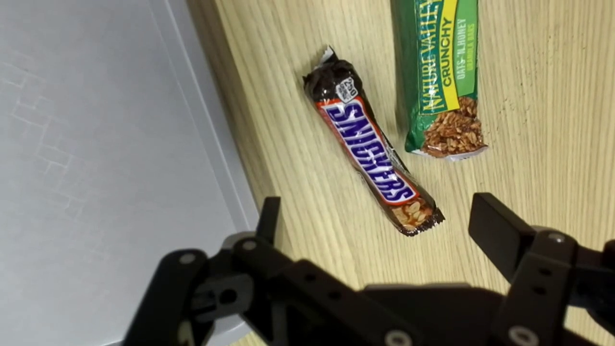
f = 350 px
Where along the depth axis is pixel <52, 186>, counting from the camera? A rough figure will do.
21 centimeters.
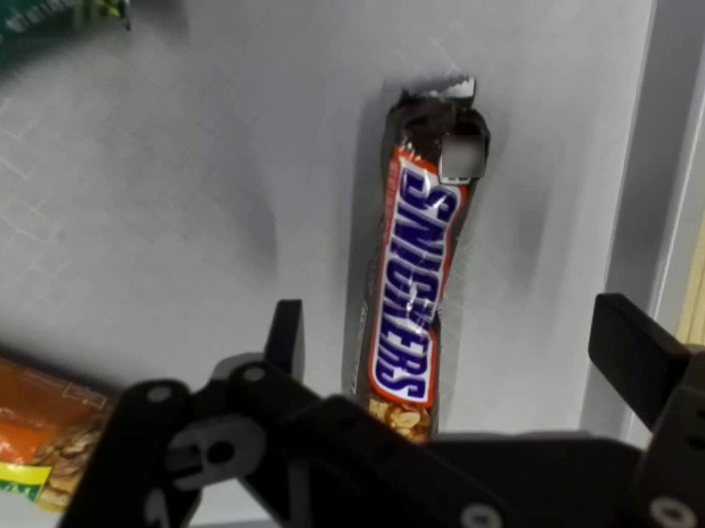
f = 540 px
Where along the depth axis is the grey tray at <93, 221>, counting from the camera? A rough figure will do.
17 centimeters.
